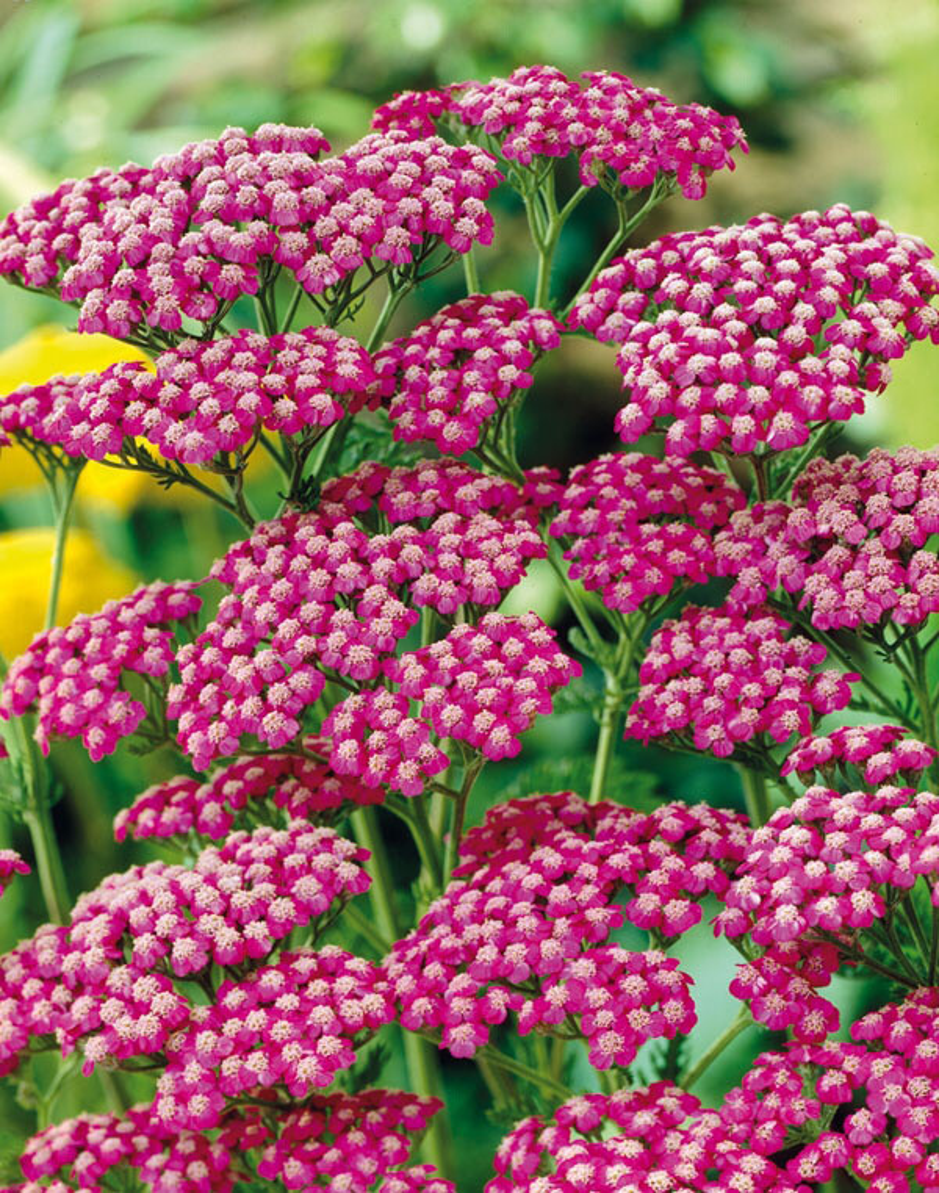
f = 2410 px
**Question:** Measure the straight-line distance from the green stem at (x=413, y=1043) to the hairy stem at (x=60, y=539). Use centimetres. Just the number.
**Answer:** 10.7

**Question:** What's the depth of the magenta flower cluster at (x=340, y=598) in this frame? Use centimetres. Just the number.
**Answer:** 38.3

